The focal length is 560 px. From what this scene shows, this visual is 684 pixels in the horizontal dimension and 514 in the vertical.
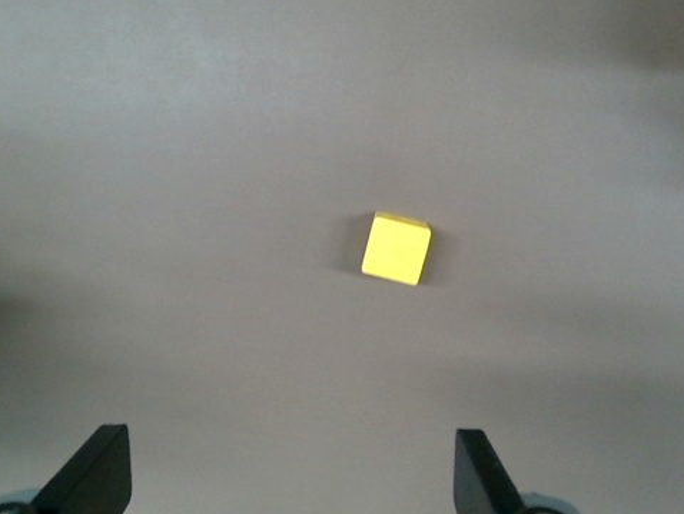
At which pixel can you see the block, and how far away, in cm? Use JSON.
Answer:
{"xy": [397, 249], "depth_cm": 47.0}

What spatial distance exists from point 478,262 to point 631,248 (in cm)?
13.5

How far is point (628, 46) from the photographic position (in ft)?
1.53

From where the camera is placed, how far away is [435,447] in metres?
0.55

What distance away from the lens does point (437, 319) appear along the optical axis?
1.728 ft

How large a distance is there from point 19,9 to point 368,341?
458 mm

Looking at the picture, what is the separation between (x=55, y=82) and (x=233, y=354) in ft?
1.03

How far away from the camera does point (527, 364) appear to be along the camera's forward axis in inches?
20.71

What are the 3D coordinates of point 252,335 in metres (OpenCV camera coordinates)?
(-0.088, 0.077, 0.547)

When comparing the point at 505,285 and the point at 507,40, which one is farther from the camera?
the point at 505,285

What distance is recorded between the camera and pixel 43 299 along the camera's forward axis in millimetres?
561

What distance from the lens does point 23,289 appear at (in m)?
0.56

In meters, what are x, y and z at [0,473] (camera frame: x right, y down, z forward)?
(-0.375, 0.237, 0.604)

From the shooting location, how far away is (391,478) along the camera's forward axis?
0.56 m

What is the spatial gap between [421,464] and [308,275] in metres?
0.22

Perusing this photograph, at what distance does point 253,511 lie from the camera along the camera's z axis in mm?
582

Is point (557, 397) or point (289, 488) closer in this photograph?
point (557, 397)

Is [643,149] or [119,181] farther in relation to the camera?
[119,181]
